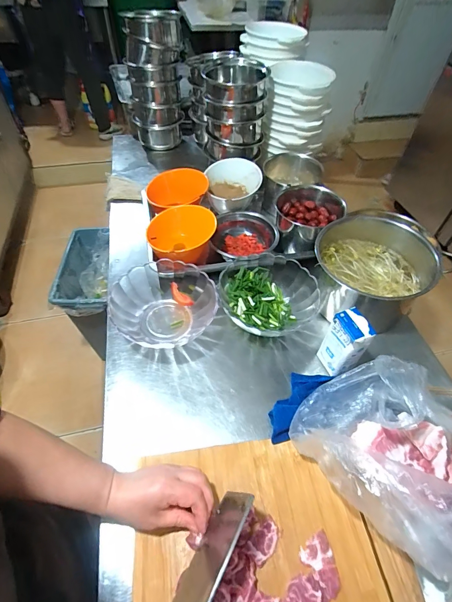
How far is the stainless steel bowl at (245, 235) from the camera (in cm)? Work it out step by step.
Opposite edges: (212, 237), (278, 237)
Actual size: about 15.1 cm
Size in pixels = 278 - 212 = 66 px
Focal length: about 320 px
Depth = focal length * actual size / size in pixels = 320 * 15.1 / 66 = 73.2 cm
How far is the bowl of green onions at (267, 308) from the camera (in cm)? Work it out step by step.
Opposite edges: (218, 295), (321, 295)
Actual size: about 20.3 cm
Size in pixels = 321 - 218 = 103 px
Depth = focal length * actual size / size in pixels = 320 * 20.3 / 103 = 63.1 cm
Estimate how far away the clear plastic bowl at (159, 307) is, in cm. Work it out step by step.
Opposite edges: (107, 305), (218, 305)
Actual size: about 21.2 cm
Size in pixels = 218 - 107 = 111 px
Depth = focal length * actual size / size in pixels = 320 * 21.2 / 111 = 61.1 cm
